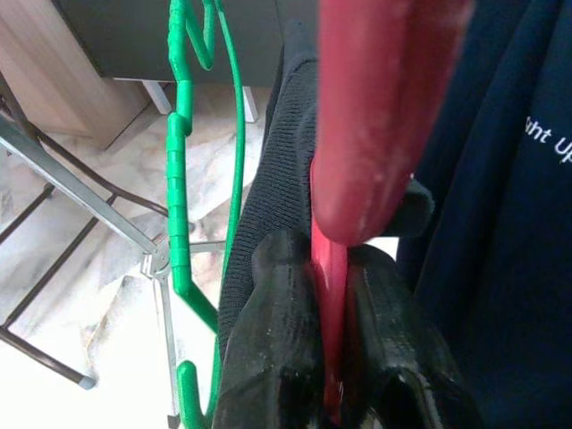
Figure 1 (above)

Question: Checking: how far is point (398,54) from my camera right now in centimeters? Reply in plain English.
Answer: Somewhere near 4.8 cm.

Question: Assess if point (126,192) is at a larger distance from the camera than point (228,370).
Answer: Yes

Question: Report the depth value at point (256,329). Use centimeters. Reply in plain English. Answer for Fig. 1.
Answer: 6.1 cm from the camera.

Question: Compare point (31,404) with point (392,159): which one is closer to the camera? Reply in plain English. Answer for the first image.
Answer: The nearer one is point (392,159).

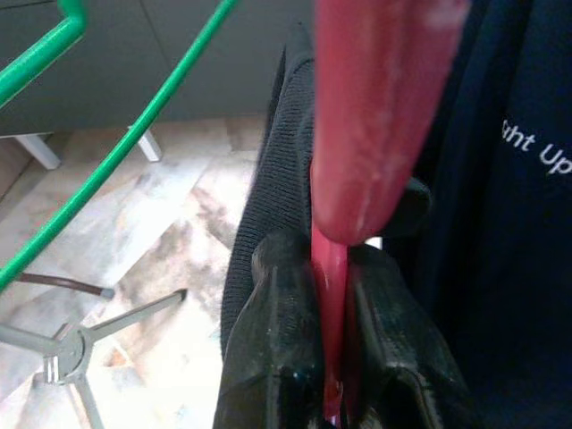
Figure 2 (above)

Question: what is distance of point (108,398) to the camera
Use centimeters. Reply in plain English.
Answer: Maybe 77.3 cm.

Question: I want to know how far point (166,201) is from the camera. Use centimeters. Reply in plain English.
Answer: Maybe 109.4 cm.

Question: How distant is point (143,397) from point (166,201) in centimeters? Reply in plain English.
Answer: Best guess: 54.3 cm.

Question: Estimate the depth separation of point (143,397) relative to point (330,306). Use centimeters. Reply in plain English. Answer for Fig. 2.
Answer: Close to 68.9 cm.

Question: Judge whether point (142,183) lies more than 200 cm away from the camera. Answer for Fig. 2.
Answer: No

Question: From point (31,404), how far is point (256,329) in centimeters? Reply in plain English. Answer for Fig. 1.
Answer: 105.2 cm

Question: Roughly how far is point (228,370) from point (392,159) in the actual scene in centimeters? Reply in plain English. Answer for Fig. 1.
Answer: 4.5 cm

